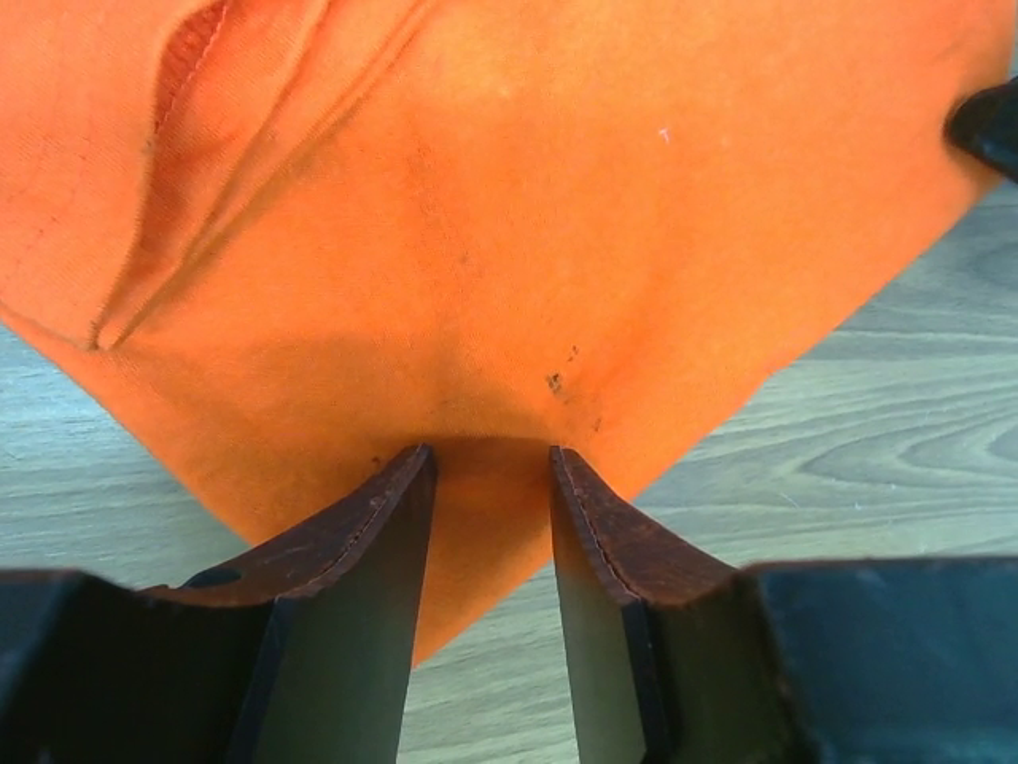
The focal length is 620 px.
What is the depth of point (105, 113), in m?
0.102
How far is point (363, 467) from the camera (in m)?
0.144
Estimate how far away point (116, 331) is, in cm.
11.6
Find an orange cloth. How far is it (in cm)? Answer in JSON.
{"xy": [320, 234], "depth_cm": 12.5}
